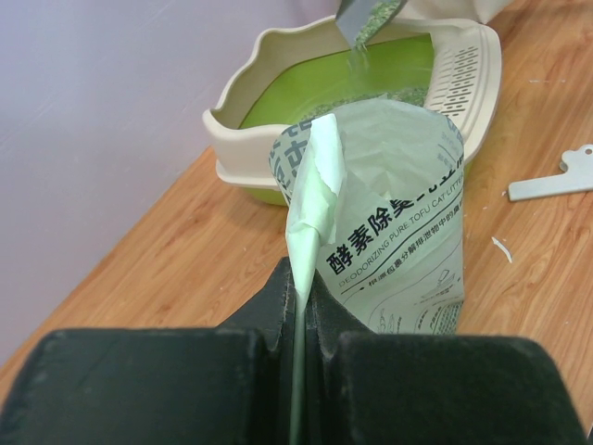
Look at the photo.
what depth is pixel 514,309 at
A rough figure will do.

322 millimetres.

how far apart pixel 206,152 and pixel 514,309
A rough figure will do.

619 millimetres.

I'm wondering how far pixel 531,353 is from pixel 39,104. A rough figure will do.

687 millimetres.

If I'm looking through this camera, how far away is pixel 206,152? A rough figure will do.

746 millimetres.

What's farther from the viewpoint: pixel 215,147 or pixel 387,311?

Pixel 215,147.

In this picture, how far from the camera is pixel 39,104? A rough figure will do.

541 millimetres.

closer one? pixel 42,104 / pixel 531,353

Pixel 531,353.

Pixel 387,311 from pixel 215,147, distance? A rough figure will do.

343 millimetres.

